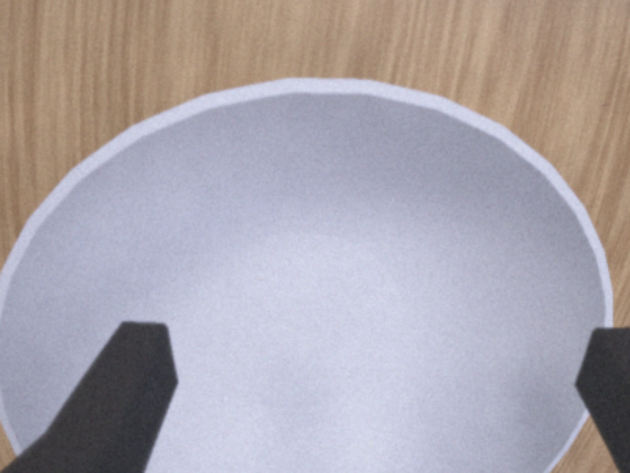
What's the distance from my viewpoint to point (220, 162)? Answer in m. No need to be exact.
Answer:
about 0.14 m
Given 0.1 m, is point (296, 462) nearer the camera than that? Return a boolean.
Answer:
false
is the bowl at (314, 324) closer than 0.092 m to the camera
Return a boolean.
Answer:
false
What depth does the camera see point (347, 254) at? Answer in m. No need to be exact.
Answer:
about 0.18 m
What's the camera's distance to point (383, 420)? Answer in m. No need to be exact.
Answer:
about 0.21 m
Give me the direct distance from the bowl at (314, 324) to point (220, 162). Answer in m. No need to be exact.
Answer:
about 0.08 m
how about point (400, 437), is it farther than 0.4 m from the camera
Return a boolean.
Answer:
false
